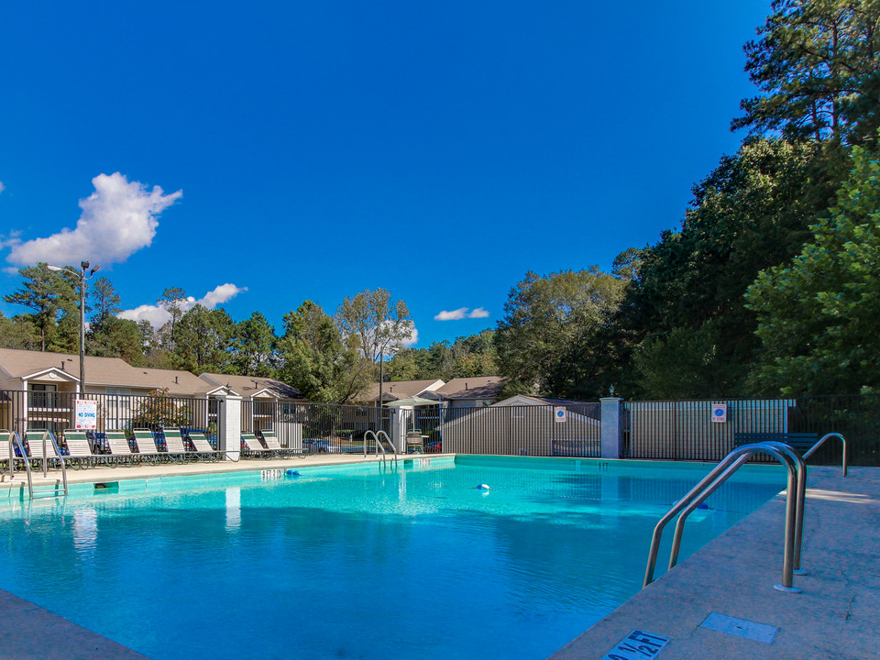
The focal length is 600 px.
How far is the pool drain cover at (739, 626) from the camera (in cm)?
260.2
